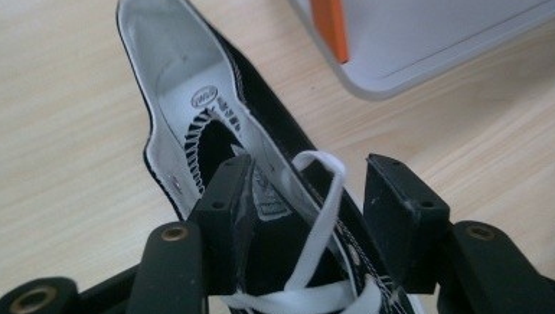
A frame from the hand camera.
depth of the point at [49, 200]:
19.8 centimeters
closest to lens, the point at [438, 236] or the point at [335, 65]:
The point at [438, 236]
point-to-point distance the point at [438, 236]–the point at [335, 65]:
17.2 centimeters
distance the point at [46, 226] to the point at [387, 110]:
23.2 centimeters
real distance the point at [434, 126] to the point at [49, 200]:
25.7 centimeters
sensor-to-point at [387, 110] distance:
21.7 centimeters
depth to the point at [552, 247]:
18.3 centimeters
